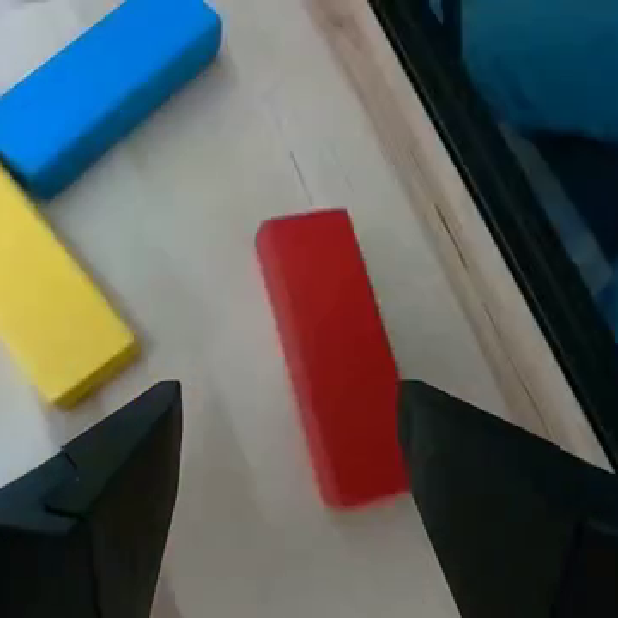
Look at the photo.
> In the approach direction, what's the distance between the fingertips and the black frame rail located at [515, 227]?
Roughly 76 mm
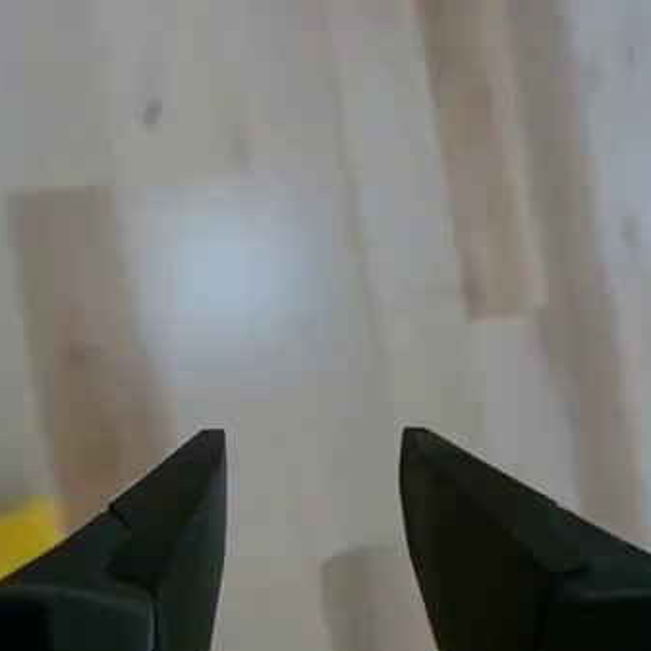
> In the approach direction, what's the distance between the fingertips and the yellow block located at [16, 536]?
Roughly 62 mm
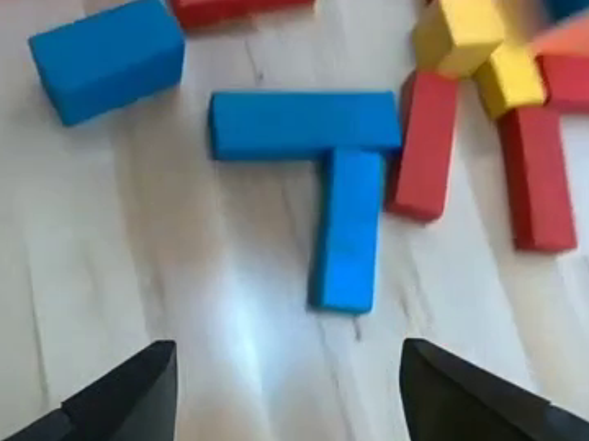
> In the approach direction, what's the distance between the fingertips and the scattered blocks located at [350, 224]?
Roughly 136 mm
